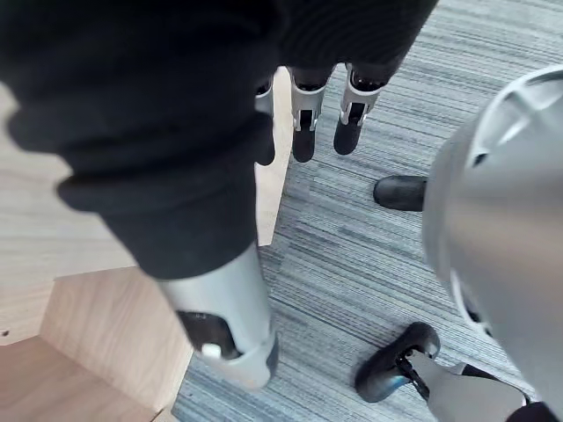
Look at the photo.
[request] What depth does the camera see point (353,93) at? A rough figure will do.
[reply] Approximately 13 centimeters.
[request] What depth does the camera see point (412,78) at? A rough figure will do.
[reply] Approximately 55 centimeters.
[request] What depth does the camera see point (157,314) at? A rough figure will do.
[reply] Approximately 56 centimeters.
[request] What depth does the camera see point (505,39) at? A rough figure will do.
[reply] Approximately 51 centimeters.
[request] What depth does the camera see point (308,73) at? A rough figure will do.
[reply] Approximately 11 centimeters.
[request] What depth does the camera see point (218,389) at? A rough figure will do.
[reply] Approximately 60 centimeters.
